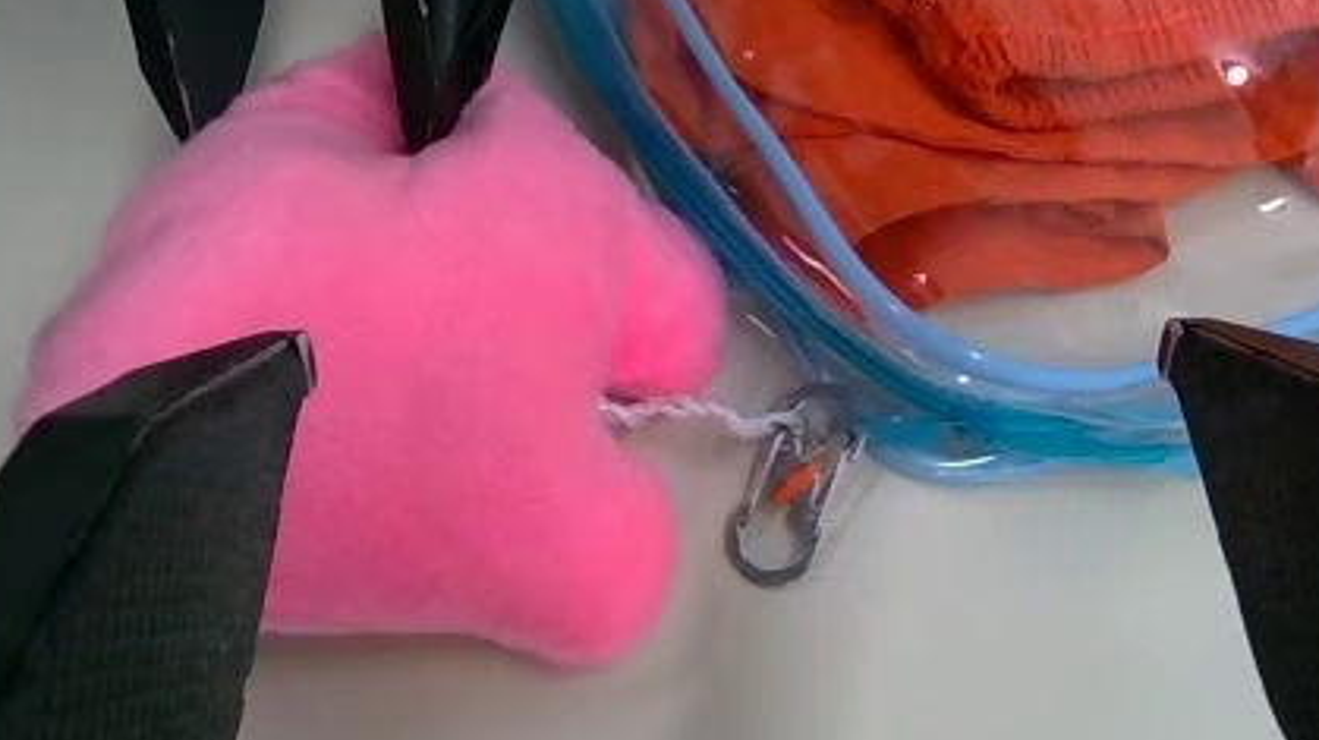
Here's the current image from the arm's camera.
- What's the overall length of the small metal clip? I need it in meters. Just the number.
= 0.035
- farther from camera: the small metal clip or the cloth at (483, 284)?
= small metal clip
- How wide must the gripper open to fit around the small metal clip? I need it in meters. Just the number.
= 0.014
